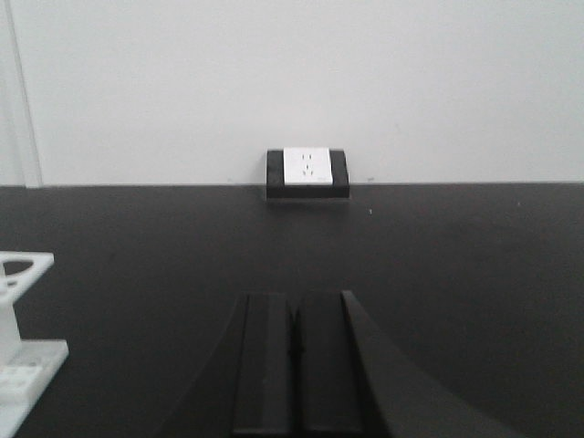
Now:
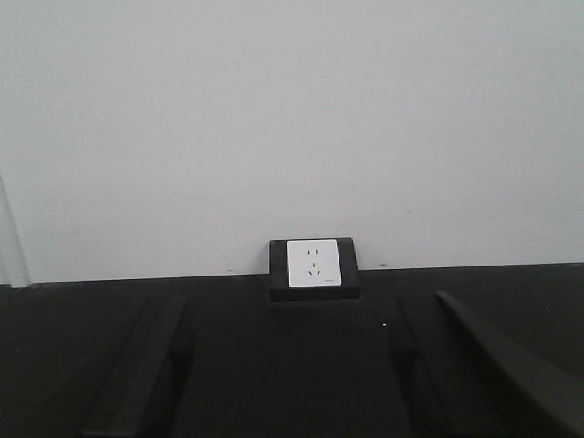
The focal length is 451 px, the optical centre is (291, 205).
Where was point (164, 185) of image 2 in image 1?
[172, 91]
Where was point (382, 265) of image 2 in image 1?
[371, 180]
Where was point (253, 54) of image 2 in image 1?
out of view
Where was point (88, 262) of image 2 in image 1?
[99, 165]
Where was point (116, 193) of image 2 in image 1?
[127, 97]
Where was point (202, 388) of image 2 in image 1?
[204, 242]
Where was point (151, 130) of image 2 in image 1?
[162, 35]
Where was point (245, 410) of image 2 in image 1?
[242, 253]
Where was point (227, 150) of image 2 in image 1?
[231, 57]
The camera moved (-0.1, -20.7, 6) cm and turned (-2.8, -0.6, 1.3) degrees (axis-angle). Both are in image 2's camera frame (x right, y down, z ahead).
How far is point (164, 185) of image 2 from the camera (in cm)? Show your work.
In image 1: (172, 91)
Lens distortion: small
With the camera's turn undone = (172, 91) rotated by (2.8, 0.6, -1.3) degrees = (173, 70)
Disparity in y = 70 - 185 = -115 px
Pixels from centre = 70 - 205 = -135 px
Depth = (focal length · move down - pixels from centre · move ahead) / disparity = (451 · (-20.7) - (-135) · 6) / (-115) = (-9335.7 - (-810)) / (-115) = -8525.7 / (-115) = 74.1 cm
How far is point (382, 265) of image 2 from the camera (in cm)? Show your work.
In image 1: (371, 180)
Lens distortion: small
With the camera's turn undone = (371, 180) rotated by (2.8, 0.6, -1.3) degrees = (375, 156)
Disparity in y = 156 - 265 = -109 px
Pixels from centre = 156 - 205 = -49 px
Depth = (focal length · move down - pixels from centre · move ahead) / disparity = (451 · (-20.7) - (-49) · 6) / (-109) = (-9335.7 - (-294)) / (-109) = -9041.7 / (-109) = 83.0 cm
